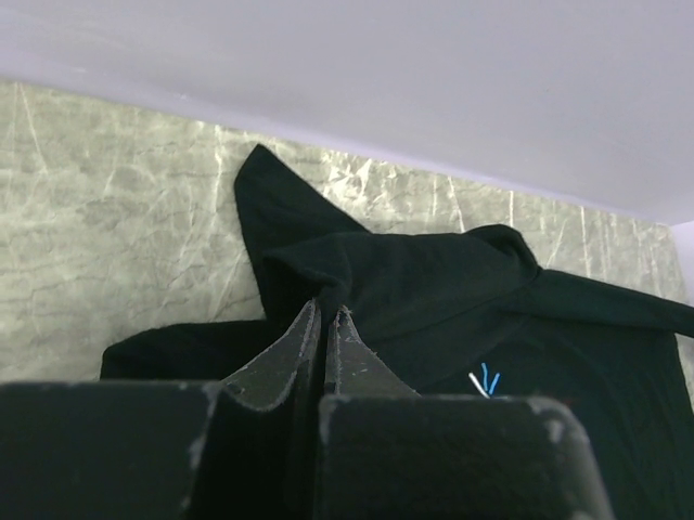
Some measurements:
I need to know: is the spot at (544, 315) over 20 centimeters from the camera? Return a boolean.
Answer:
True
